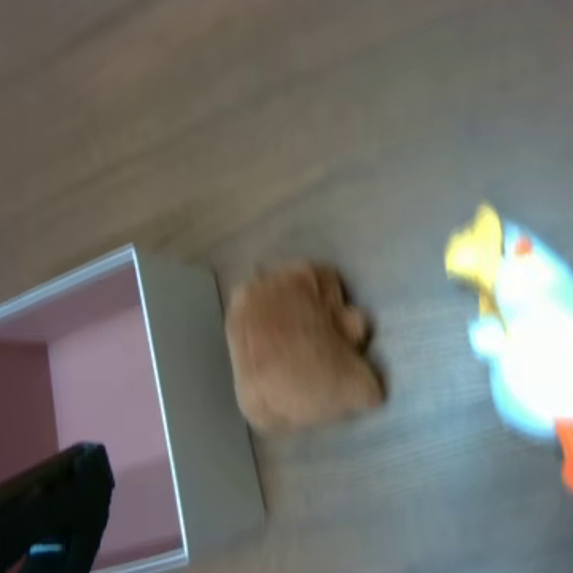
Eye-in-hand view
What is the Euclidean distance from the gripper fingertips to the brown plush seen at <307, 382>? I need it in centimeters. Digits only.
21
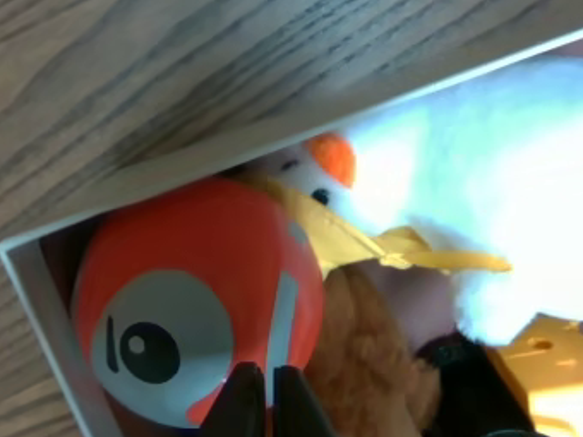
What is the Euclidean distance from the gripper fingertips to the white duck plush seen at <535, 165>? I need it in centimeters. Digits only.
9
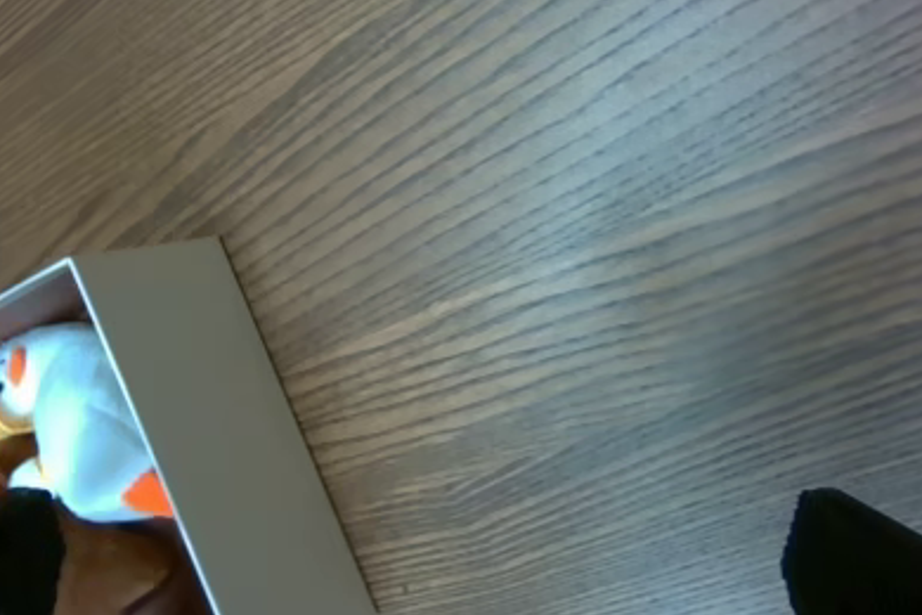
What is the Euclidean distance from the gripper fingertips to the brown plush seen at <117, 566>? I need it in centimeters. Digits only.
32
